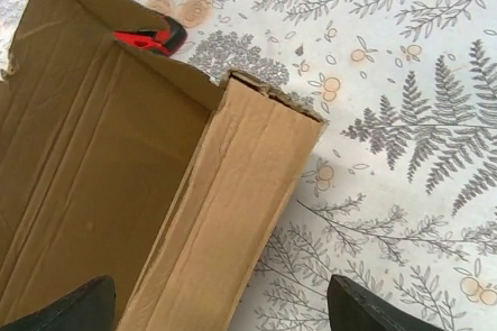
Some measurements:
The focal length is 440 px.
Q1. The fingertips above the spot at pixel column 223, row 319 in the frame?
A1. Yes.

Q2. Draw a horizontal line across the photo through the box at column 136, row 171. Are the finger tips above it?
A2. No.

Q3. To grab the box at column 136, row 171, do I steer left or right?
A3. I'm going with left.

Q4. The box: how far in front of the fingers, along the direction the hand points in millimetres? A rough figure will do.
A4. 90 millimetres forward.

